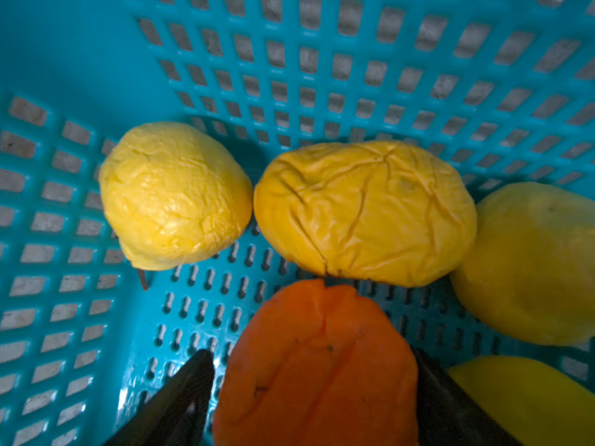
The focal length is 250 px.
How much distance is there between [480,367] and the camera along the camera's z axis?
0.284ft

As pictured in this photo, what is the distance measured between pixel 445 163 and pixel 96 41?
120 millimetres

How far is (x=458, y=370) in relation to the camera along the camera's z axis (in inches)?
3.64

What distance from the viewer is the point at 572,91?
0.213ft

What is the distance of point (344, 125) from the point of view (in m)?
0.096

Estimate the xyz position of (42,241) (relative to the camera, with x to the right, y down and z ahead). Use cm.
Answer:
(-8.8, 0.6, 9.1)

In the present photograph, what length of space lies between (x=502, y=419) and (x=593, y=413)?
0.80 inches

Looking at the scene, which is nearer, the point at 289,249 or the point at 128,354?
the point at 289,249

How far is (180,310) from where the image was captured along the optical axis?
0.426ft

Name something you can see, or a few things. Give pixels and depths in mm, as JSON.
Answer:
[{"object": "teal basket", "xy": [36, 231], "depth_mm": 89}, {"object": "orange fruit", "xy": [311, 383], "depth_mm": 70}]

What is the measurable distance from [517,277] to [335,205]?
63 millimetres

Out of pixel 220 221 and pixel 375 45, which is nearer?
pixel 375 45

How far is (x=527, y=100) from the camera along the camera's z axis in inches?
2.77

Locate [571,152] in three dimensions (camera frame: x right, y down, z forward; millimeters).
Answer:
(96, -23, 83)

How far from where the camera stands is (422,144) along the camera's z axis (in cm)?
9.5

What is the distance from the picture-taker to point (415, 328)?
11.9cm
